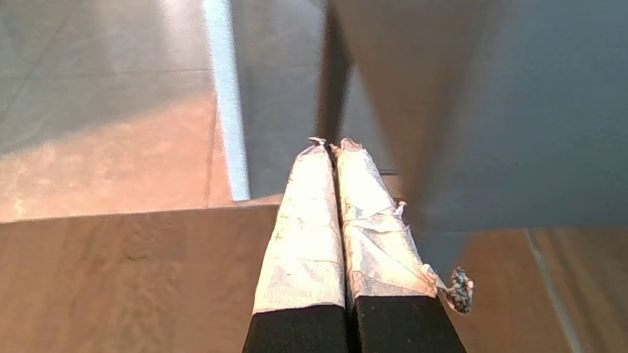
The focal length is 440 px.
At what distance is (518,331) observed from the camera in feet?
2.770

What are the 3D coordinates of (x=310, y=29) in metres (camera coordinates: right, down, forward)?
(-0.013, -0.550, 1.625)

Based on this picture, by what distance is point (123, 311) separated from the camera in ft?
2.621

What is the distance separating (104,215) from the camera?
3.154 feet

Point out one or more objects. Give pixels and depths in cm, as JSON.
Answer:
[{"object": "wood floor", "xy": [64, 296], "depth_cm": 81.3}]

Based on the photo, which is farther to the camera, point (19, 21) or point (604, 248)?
point (19, 21)

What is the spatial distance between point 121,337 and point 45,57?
1.109 metres

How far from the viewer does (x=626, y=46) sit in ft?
0.645

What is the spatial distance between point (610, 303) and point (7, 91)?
166.6 cm

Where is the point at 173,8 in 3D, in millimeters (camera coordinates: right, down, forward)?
(-554, -664, 1692)

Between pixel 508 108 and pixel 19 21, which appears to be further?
pixel 19 21

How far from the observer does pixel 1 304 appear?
0.796 metres

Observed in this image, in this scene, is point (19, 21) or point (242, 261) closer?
point (242, 261)

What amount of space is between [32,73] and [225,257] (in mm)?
992

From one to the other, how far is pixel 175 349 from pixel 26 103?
0.923m

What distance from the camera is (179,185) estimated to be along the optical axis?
102.5 cm

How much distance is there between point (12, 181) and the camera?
1.006 meters

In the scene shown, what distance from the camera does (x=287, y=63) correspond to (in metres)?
1.455
